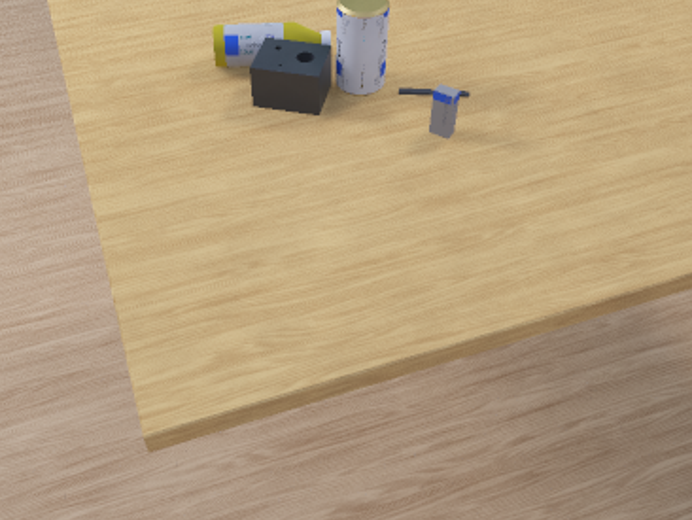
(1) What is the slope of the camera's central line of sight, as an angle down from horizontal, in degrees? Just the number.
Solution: 47
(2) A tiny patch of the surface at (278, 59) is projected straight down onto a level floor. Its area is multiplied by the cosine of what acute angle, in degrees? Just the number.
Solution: 0
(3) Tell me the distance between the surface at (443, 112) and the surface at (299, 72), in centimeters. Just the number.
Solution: 18
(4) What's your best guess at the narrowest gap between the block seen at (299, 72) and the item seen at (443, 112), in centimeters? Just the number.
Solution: 14
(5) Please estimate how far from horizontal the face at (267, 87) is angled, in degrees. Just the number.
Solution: 90
